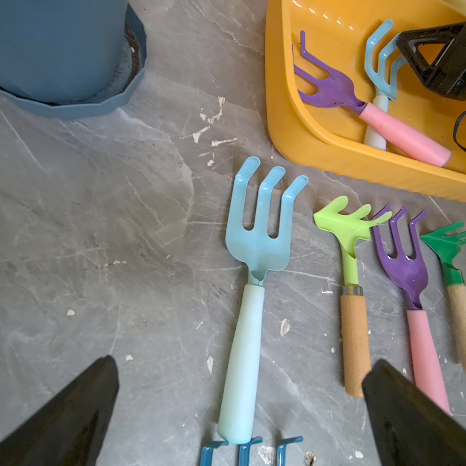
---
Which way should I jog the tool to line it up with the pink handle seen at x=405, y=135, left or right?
right
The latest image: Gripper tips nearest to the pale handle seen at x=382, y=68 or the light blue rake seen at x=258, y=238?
the light blue rake
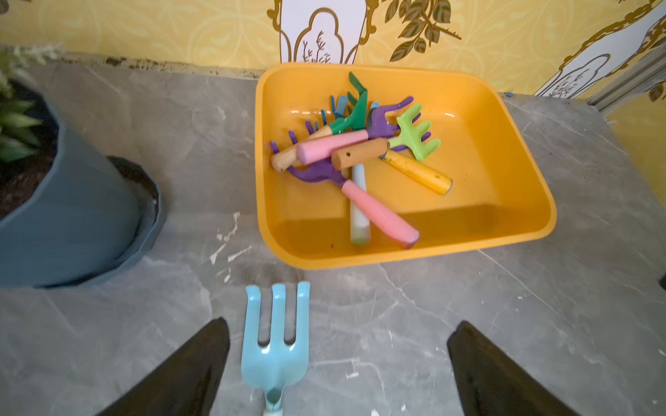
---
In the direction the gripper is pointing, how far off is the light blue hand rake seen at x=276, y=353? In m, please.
approximately 0.081 m
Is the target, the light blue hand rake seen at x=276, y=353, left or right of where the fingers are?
left
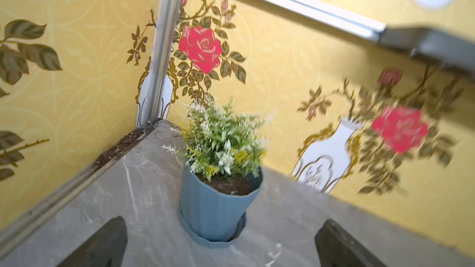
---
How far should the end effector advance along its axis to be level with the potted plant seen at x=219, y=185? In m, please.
approximately 0.160 m
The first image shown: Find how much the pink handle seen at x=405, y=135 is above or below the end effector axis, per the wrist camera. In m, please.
0.042 m up
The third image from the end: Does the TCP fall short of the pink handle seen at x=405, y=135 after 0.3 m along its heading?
nope
